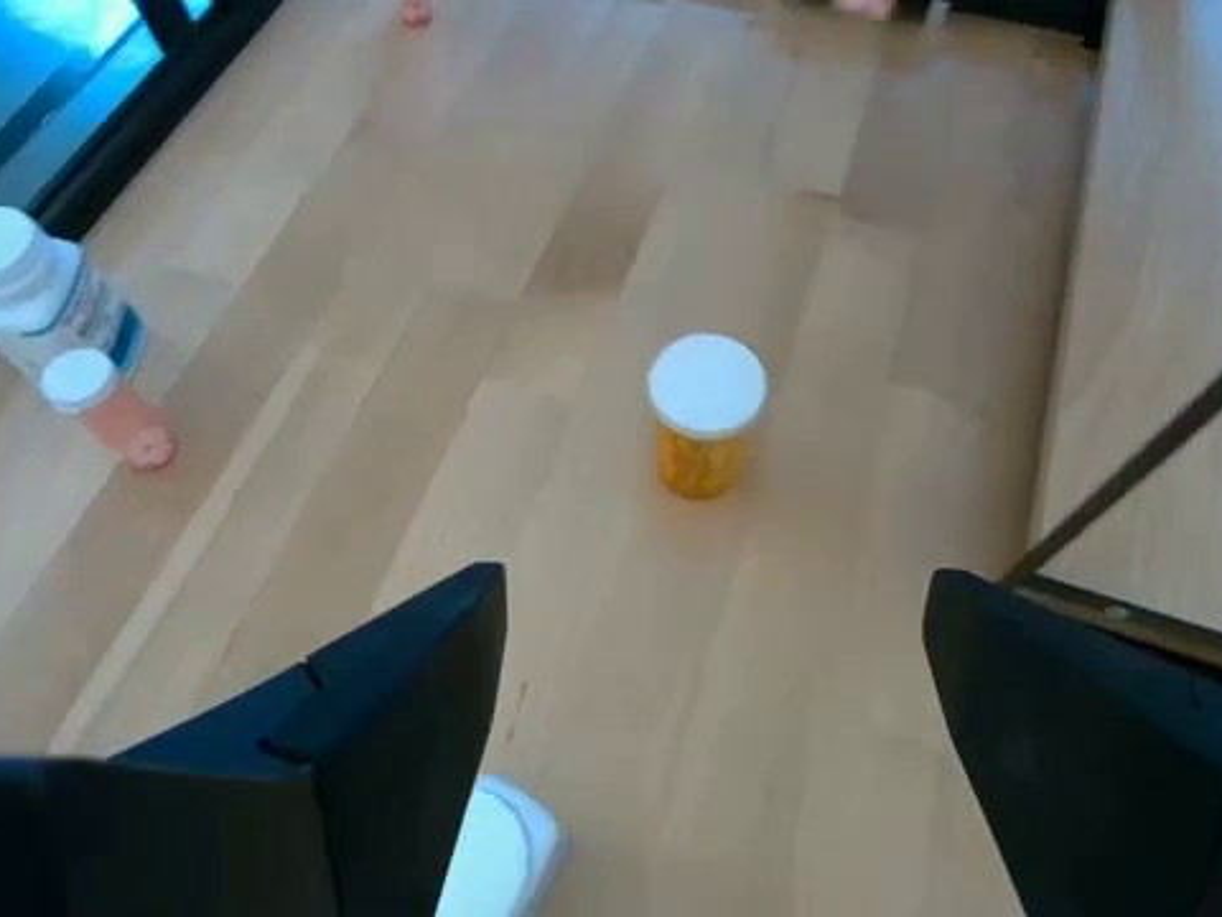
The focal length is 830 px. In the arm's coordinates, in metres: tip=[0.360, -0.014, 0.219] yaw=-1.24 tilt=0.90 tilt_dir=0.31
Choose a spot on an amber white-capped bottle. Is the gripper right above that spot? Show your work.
Amber white-capped bottle: at (709, 416)
Going straight down, the gripper lands at: (656, 843)
Error right in the picture ≈ 0.017 m
Error up in the picture ≈ 0.139 m
Picture right, in the arm's axes = (cos(yaw), sin(yaw)) = (cos(-1.24), sin(-1.24)) = (0.325, -0.946)
Picture up, in the arm's axes = (-sin(yaw), cos(yaw)) = (0.946, 0.325)
Move = error right × picture right + error up × picture up = 0.017 × (0.325, -0.946) + 0.139 × (0.946, 0.325) = (0.137, 0.029) m
Goal = tip + move = (0.360, -0.014) + (0.137, 0.029) = (0.497, 0.015) m
Distance to move = √(0.137² + 0.029²) = 0.140 m
Lined up (within 0.02 m)? 0.140 ≥ 0.02, so no
